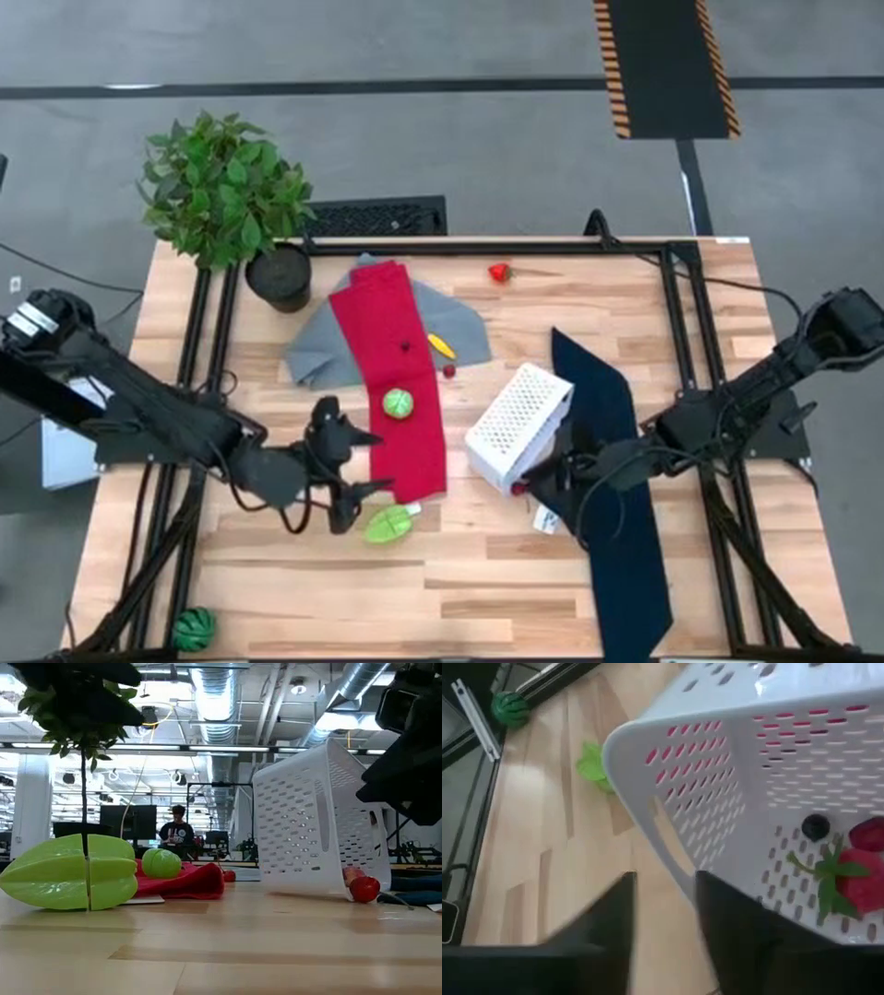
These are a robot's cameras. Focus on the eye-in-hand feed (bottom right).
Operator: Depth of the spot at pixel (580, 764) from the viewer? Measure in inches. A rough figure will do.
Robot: Around 12 inches.
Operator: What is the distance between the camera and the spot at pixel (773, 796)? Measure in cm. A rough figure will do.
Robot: Around 21 centimeters.
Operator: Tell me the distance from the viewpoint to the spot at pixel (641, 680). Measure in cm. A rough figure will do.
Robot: Around 43 centimeters.
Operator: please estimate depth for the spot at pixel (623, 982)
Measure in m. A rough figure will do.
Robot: Around 0.07 meters.
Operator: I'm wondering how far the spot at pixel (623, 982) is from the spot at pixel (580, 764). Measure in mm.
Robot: Around 269 millimeters.
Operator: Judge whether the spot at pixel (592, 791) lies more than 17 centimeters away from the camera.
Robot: Yes.
